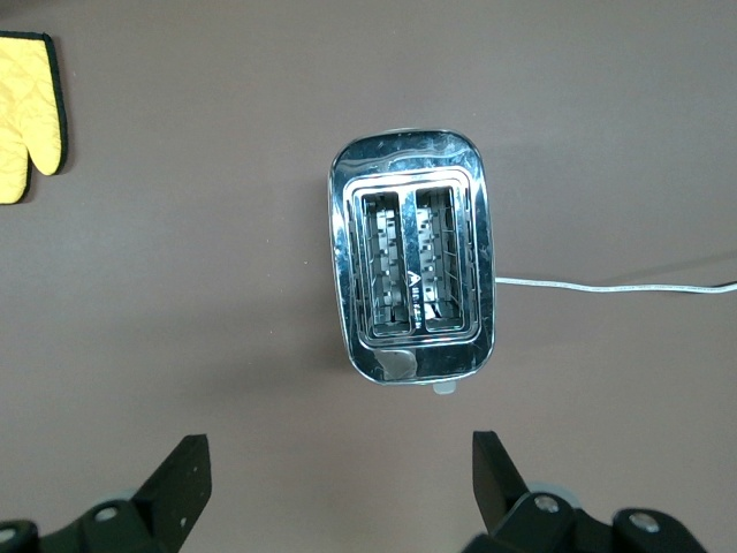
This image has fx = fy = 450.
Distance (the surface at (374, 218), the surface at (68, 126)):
451 millimeters
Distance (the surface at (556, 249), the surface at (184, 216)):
512 millimeters
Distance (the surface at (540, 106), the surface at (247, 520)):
725 millimeters
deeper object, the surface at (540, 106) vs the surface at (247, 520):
The surface at (247, 520)
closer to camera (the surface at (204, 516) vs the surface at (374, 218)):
The surface at (374, 218)
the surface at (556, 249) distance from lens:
600 millimeters
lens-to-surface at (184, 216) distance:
618 millimeters
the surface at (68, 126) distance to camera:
610 millimeters
